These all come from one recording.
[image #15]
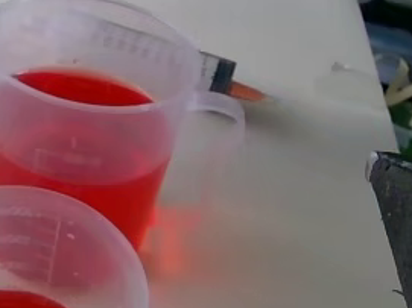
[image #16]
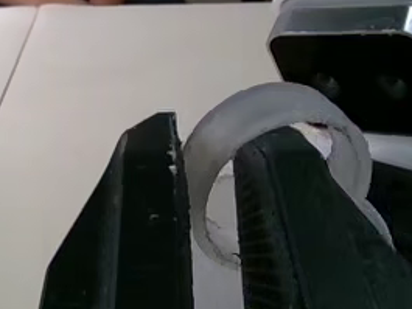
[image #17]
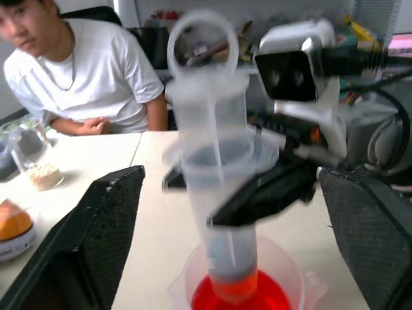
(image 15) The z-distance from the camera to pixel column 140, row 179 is 25.0 cm.
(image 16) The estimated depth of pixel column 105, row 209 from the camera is 7.5 cm.
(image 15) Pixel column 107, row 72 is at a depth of 27.6 cm.
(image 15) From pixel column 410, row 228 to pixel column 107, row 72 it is 20.3 cm.
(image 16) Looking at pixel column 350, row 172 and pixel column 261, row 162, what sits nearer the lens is pixel column 261, row 162.
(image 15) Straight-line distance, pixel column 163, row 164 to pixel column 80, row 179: 4.4 cm.
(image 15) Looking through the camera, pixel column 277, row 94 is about 44.9 cm away.
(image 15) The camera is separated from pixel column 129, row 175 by 24.3 cm.
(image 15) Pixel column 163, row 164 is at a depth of 26.2 cm.
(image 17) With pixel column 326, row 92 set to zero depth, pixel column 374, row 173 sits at 9.6 cm.
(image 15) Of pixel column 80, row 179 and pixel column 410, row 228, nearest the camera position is pixel column 410, row 228.
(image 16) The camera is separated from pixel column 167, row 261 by 6.6 cm.
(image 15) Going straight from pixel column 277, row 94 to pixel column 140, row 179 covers 22.1 cm.
